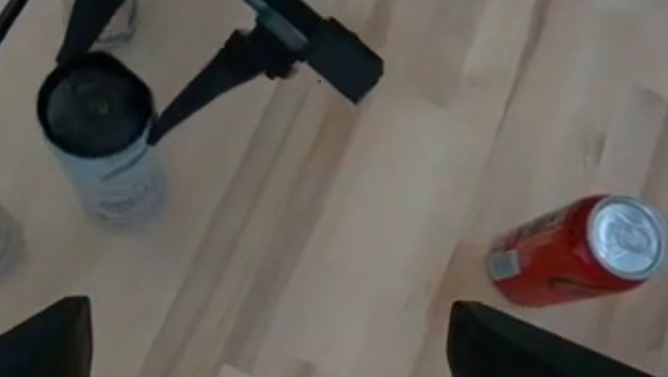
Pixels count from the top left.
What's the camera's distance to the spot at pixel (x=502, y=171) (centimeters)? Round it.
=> about 57 centimeters
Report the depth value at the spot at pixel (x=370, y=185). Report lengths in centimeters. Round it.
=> about 54 centimeters
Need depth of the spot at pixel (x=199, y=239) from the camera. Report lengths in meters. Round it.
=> about 0.45 meters
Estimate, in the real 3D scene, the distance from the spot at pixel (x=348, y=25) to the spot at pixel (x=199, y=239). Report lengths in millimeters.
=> about 245 millimeters
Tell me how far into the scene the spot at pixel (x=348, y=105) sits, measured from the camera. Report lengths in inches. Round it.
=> about 22 inches
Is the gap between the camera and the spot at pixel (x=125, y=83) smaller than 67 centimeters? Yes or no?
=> yes
